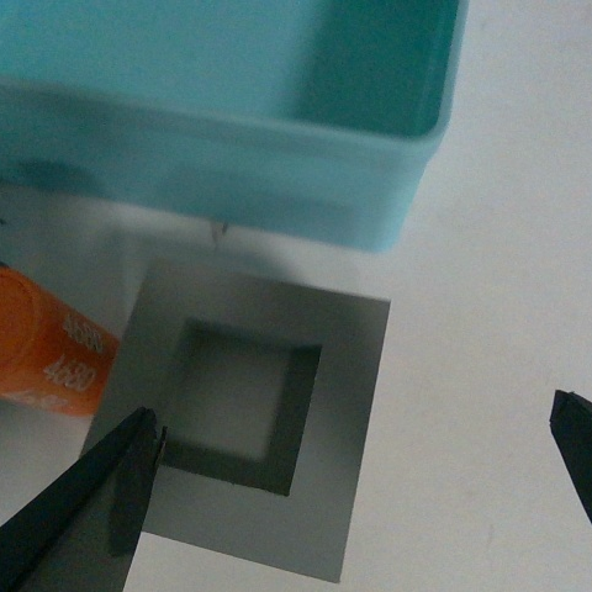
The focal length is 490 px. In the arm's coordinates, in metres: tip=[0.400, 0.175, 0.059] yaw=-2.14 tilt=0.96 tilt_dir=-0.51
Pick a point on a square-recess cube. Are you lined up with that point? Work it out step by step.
Square-recess cube: at (338, 370)
Where the gripper would land if lowered vertically: (334, 448)
Error right in the image ≈ 0.002 m
Error up in the image ≈ 0.024 m
Image right, in the arm's axes = (cos(yaw), sin(yaw)) = (cos(-2.14), sin(-2.14)) = (-0.539, -0.842)
Image up, in the arm's axes = (-sin(yaw), cos(yaw)) = (0.842, -0.539)
Move = error right × image right + error up × image up = 0.002 × (-0.539, -0.842) + 0.024 × (0.842, -0.539) = (0.019, -0.015) m
New position = tip + move = (0.400, 0.175) + (0.019, -0.015) = (0.419, 0.160) m
Length of the move = √(0.019² + (-0.015)²) = 0.024 m
Lined up (within 0.02 m)? 0.024 ≥ 0.02, so no
